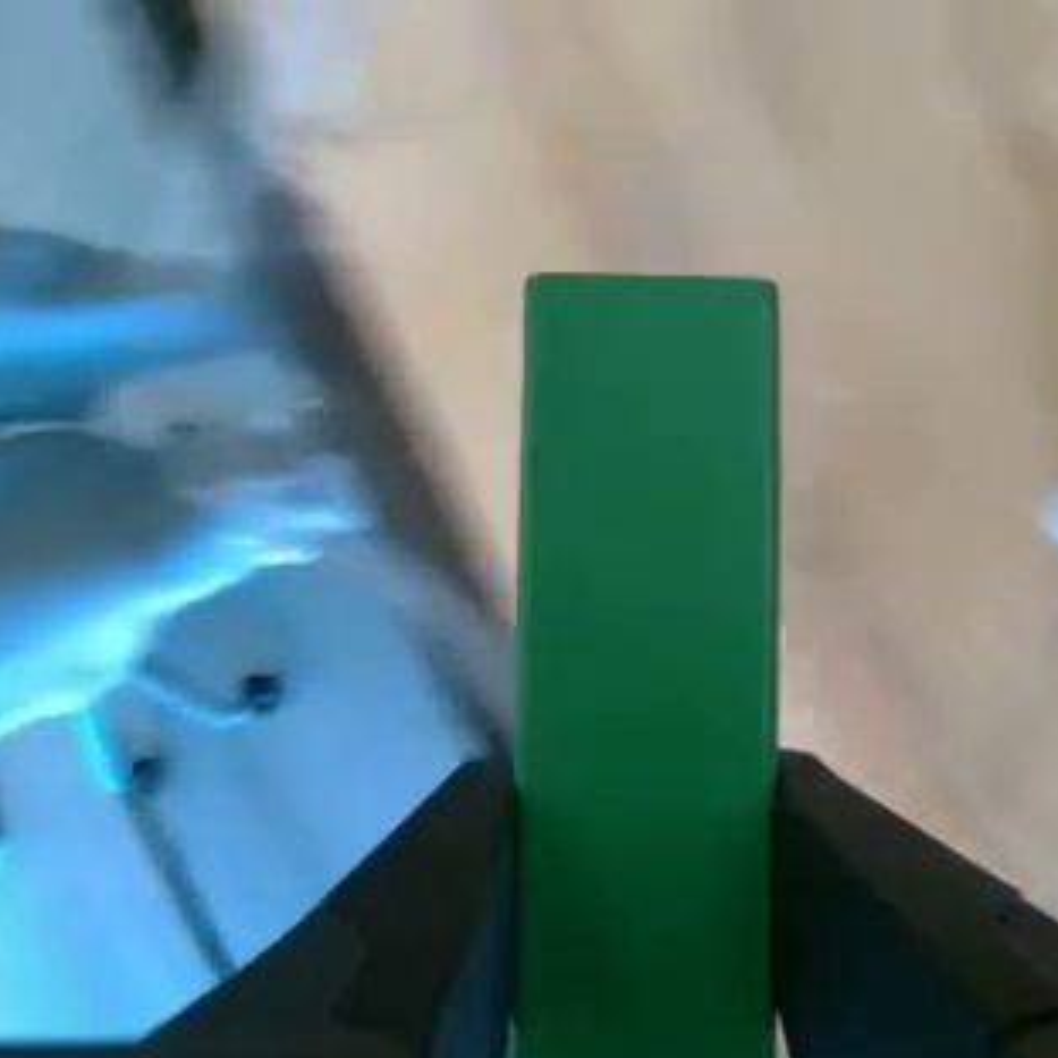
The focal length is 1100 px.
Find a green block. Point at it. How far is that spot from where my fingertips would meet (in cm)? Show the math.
Where the fingertips would meet: at (643, 789), depth ≈ 10.9 cm
Green block: at (651, 345), depth ≈ 9.7 cm
Ahead = object depth - fingertip depth = 9.7 - 10.9 = -1.2 cm
Right of the fingertips ≈ 0.0 cm
Down from the fingertips ≈ -4.1 cm
Total distance = sqrt(ahead^2 + right^2 + down^2) = sqrt((-1.2)^2 + 0.0^2 + (-4.1)^2) = 4.3 cm
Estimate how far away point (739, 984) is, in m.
0.093
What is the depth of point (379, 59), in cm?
25.3
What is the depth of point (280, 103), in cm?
27.2
